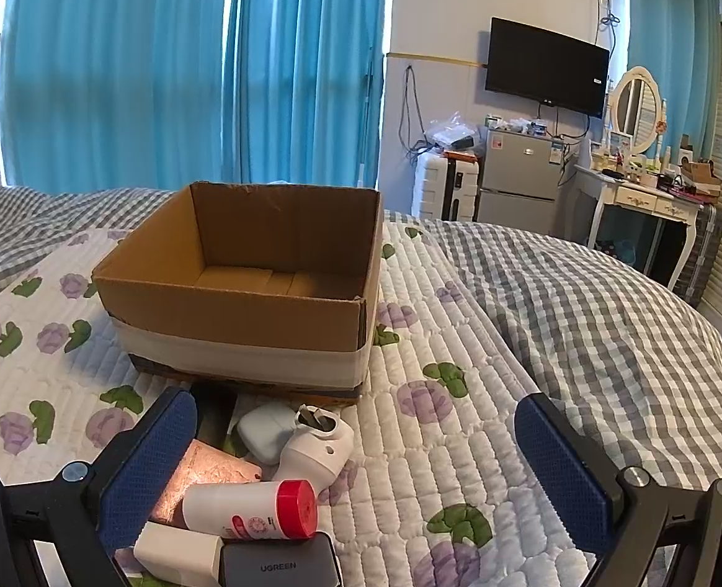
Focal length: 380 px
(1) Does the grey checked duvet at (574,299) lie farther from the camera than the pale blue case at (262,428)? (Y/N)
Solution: Y.
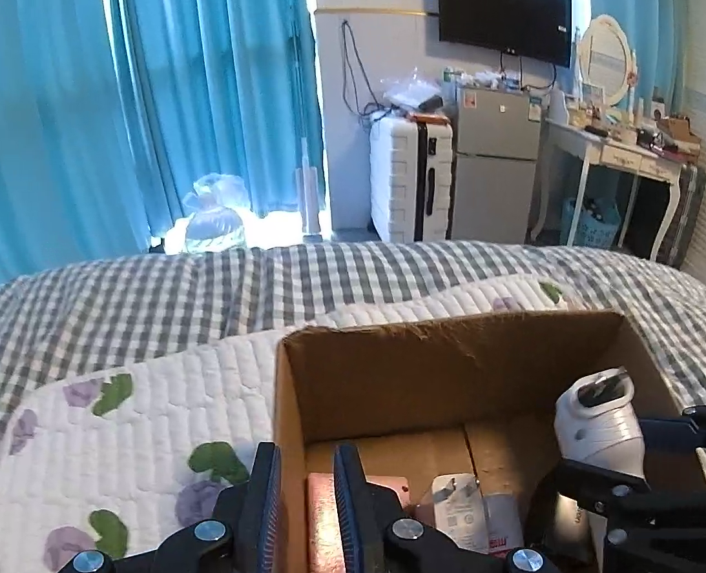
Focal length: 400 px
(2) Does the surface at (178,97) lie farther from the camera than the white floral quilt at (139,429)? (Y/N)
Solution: Y.
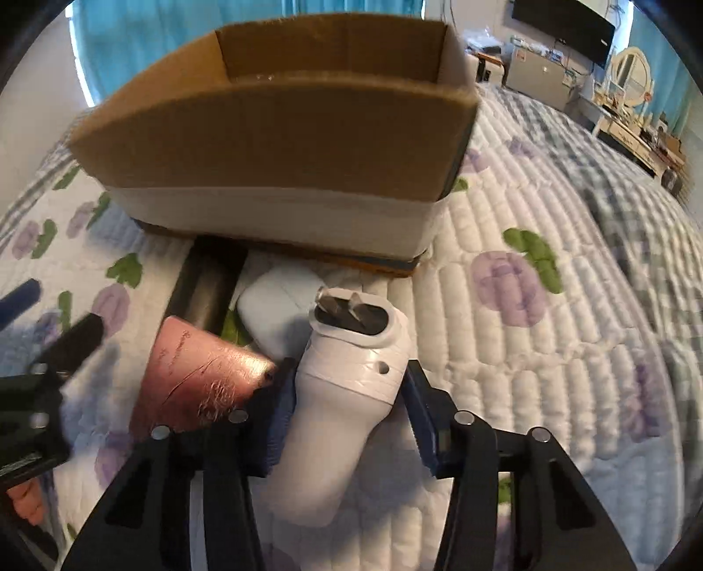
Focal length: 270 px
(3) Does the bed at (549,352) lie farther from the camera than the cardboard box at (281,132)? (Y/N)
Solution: Y.
